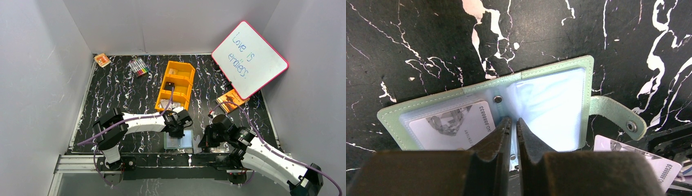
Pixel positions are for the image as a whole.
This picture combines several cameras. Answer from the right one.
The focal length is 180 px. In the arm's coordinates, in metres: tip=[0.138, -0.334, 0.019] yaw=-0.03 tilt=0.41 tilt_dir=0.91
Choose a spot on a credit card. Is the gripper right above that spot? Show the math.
Credit card: pixel (662, 166)
Going straight down, the gripper lands at: (512, 120)
Offset right in the image ≈ 0.090 m
Offset up in the image ≈ -0.008 m
Image right, in the arm's axes = (cos(yaw), sin(yaw)) = (cos(-0.03), sin(-0.03)) = (1.000, -0.030)
Image up, in the arm's axes = (-sin(yaw), cos(yaw)) = (0.030, 1.000)
Move = offset right × image right + offset up × image up = 0.090 × (1.000, -0.030) + (-0.008) × (0.030, 1.000) = (0.090, -0.011) m
Goal = tip + move = (0.138, -0.334) + (0.090, -0.011) = (0.228, -0.345) m
Length of the move = √(0.090² + (-0.011)²) = 0.091 m
Lined up (within 0.02 m)? 0.091 ≥ 0.02, so no
